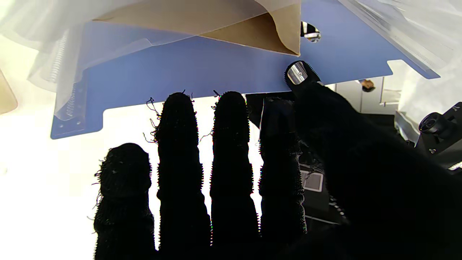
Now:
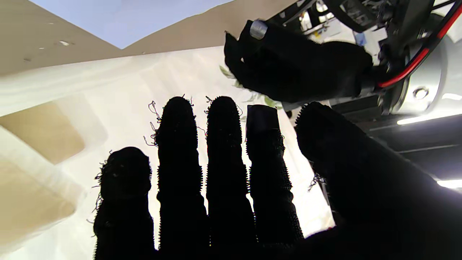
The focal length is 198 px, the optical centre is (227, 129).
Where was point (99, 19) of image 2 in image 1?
out of view
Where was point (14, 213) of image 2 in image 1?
out of view
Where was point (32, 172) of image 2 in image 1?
out of view
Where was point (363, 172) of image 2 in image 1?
on the gripper
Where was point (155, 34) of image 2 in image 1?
out of view
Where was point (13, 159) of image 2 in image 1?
out of view
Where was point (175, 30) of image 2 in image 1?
out of view
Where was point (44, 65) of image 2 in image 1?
out of view
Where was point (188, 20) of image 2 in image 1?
out of view
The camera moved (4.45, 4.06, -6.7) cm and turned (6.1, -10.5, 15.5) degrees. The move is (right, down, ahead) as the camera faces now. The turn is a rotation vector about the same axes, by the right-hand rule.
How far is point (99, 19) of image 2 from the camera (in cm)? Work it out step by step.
Match in image 1: out of view, so can't triangulate
Estimated depth: about 28.4 cm
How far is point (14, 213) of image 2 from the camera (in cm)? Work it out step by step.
Match in image 1: out of view, so can't triangulate
Estimated depth: about 32.8 cm
